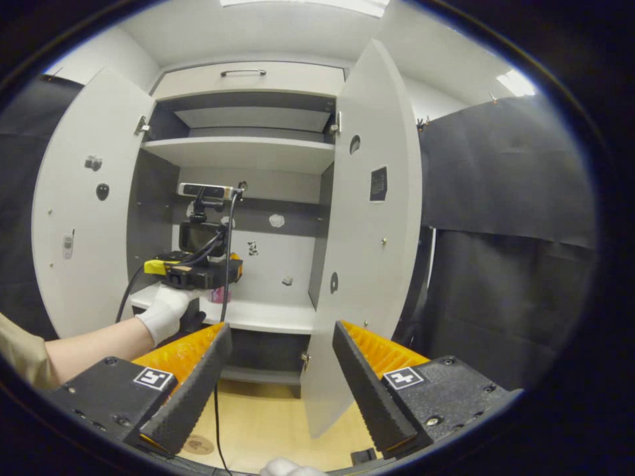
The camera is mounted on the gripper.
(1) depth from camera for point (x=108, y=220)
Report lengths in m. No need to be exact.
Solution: 0.27 meters
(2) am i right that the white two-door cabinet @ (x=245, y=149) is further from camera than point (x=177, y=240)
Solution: no
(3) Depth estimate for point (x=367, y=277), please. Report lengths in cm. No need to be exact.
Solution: 23 centimeters
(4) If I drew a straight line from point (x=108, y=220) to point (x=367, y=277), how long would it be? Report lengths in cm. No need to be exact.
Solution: 49 centimeters
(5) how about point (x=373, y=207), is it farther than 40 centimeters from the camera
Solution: no
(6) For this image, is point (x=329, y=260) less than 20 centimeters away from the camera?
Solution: no
